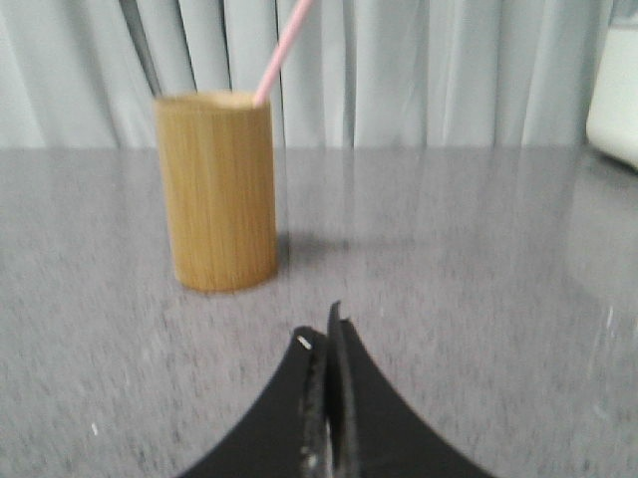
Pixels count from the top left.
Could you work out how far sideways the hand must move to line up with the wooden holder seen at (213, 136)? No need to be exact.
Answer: 0.07 m to the left
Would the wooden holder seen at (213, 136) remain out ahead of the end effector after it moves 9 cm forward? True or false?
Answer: true
